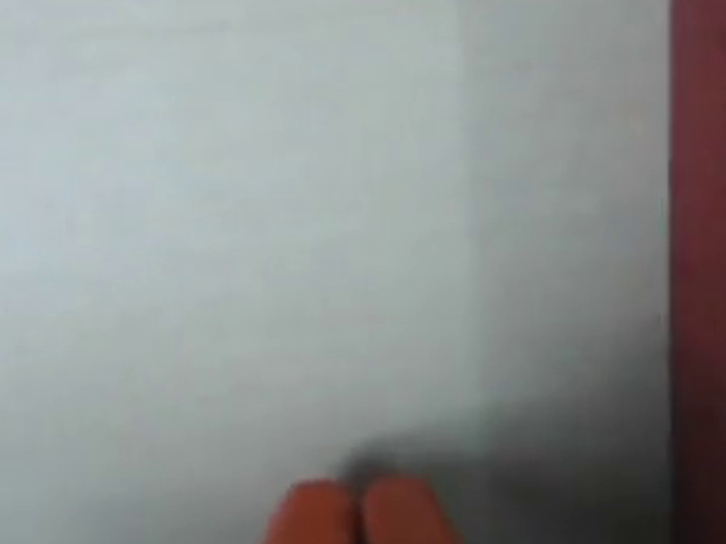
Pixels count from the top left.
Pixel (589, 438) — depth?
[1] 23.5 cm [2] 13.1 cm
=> 2
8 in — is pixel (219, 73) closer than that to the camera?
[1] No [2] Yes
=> 2
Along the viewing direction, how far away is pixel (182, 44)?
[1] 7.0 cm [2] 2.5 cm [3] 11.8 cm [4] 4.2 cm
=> 3
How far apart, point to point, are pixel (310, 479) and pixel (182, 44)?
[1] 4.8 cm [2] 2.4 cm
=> 1
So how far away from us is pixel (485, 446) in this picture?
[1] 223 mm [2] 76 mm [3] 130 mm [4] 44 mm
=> 3
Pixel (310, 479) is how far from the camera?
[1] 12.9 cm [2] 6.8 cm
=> 1
